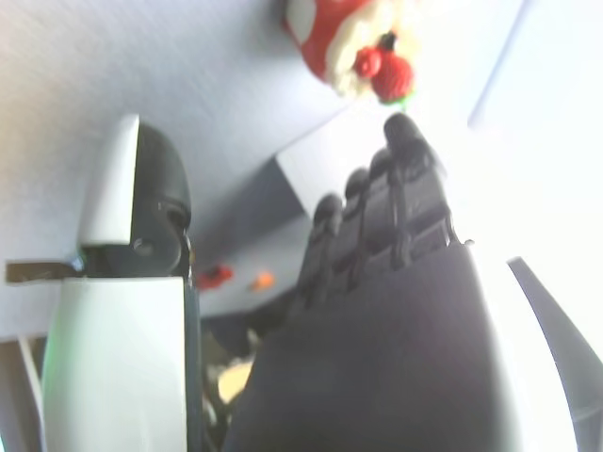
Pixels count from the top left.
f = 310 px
[INFO] straight-line distance the surface at (562, 45) to the surface at (39, 231): 455 millimeters
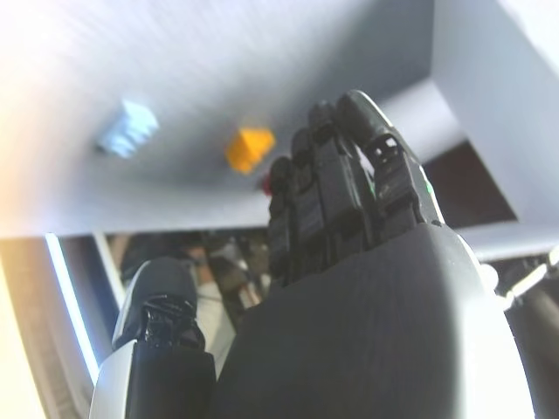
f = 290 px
[INFO] straight-line distance the surface at (135, 78) to the surface at (53, 20): 42 millimeters
